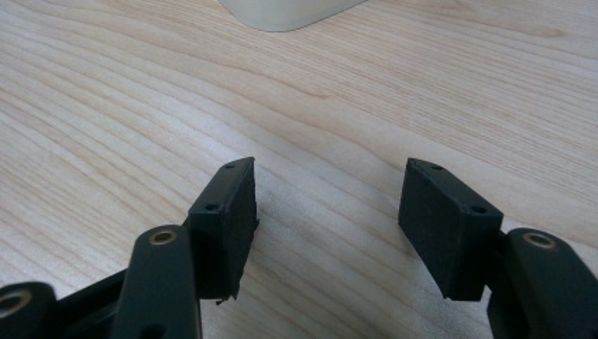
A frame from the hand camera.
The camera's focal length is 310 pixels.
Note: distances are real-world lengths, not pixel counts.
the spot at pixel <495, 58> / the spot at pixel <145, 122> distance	16 centimeters
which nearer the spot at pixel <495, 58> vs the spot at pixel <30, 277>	the spot at pixel <30, 277>
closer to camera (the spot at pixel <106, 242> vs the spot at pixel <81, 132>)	the spot at pixel <106, 242>
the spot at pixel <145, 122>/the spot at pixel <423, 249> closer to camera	the spot at pixel <423, 249>
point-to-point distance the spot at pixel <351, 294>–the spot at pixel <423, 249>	3 centimeters
